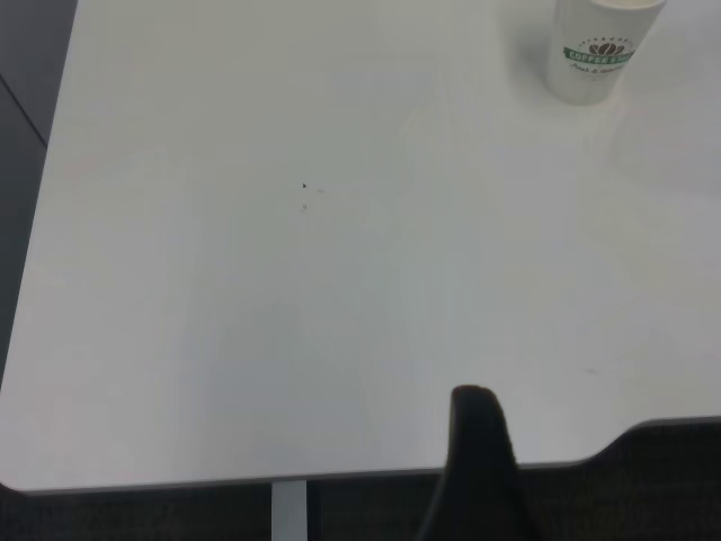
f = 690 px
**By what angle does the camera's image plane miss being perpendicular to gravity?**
27 degrees.

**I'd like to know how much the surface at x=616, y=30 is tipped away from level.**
82 degrees.

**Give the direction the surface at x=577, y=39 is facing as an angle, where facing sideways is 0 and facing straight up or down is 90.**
7 degrees.

